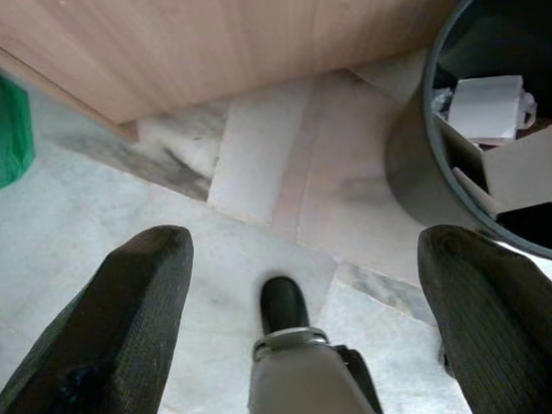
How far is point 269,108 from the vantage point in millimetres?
647

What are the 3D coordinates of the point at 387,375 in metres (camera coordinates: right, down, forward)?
(0.169, 0.255, 0.608)

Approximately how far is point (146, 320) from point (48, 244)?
67.6cm

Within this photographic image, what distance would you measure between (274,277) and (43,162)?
417mm

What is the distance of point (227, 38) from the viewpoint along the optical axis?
1.346 ft

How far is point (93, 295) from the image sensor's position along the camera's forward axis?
0.216ft

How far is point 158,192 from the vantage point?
64.9cm

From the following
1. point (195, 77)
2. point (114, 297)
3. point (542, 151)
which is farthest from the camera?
point (195, 77)

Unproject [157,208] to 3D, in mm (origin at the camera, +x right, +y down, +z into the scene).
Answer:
(-189, 2, 647)

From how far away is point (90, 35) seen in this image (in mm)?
348

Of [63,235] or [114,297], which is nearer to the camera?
[114,297]

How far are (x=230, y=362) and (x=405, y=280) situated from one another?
11.65 inches

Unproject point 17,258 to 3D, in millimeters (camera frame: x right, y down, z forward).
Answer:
(-415, 82, 649)

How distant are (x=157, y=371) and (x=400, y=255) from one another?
23.18 inches

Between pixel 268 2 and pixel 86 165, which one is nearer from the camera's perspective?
pixel 268 2

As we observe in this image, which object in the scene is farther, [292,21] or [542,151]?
[292,21]

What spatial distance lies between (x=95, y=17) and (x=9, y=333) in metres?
0.55

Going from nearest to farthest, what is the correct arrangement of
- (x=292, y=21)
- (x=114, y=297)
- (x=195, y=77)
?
(x=114, y=297) < (x=292, y=21) < (x=195, y=77)

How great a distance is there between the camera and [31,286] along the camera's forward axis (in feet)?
2.12

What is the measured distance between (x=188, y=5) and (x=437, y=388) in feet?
1.98

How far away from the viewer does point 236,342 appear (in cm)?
62.1

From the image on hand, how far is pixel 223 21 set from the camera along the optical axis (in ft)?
1.24

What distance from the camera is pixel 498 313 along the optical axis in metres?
0.07
